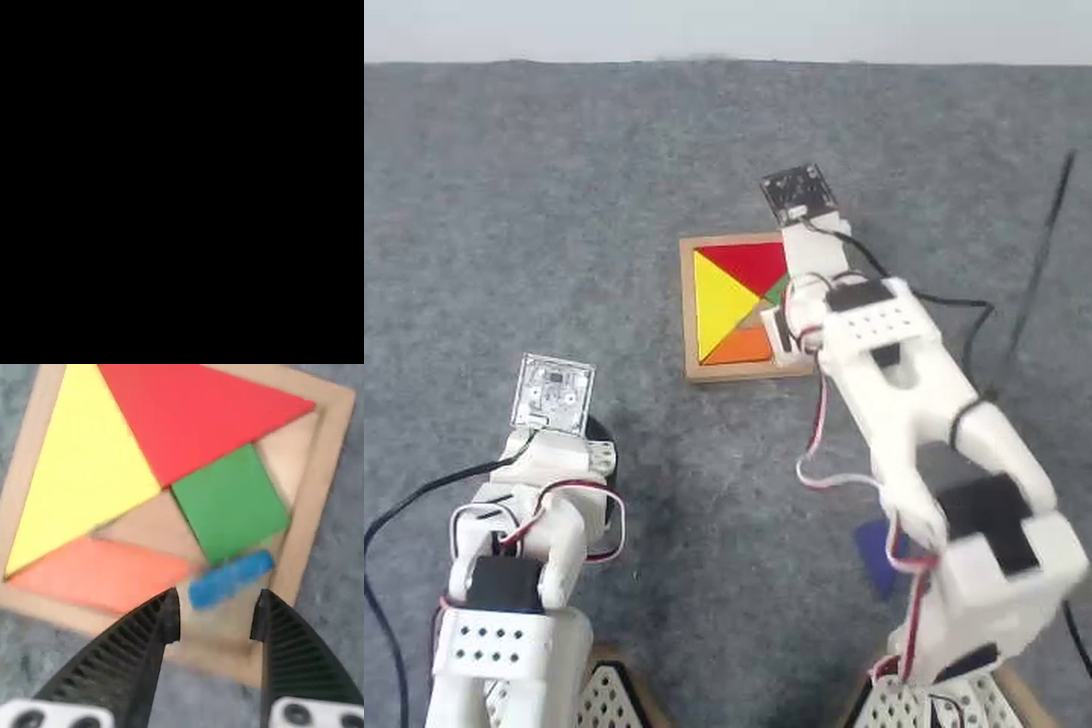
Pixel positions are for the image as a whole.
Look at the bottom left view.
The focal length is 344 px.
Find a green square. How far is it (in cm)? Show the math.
Location: (229, 500)
Edges: (210, 464), (254, 547)
Size in the image = sqrt((254 - 210)^2 + (547 - 464)^2) = 94 px
True size ≈ 4.0 cm
Distance = focal length * true size / size in the image = 344 * 4.0 / 94 = 14.6 cm
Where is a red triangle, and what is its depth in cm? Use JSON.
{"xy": [192, 413], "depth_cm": 14.6}
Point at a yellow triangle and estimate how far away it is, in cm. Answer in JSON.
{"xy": [82, 478], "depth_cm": 14.8}
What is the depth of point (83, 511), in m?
0.148
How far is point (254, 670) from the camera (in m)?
0.149
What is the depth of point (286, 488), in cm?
14.7
